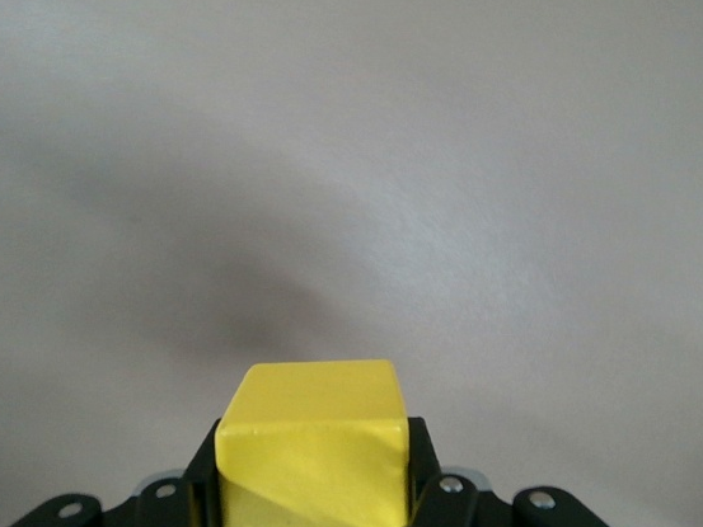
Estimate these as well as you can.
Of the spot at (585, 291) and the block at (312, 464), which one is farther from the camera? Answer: the spot at (585, 291)
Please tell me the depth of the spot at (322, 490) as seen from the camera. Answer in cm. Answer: 12.2 cm
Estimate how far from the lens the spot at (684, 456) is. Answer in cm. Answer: 30.7 cm
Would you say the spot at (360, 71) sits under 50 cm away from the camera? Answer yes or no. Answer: yes
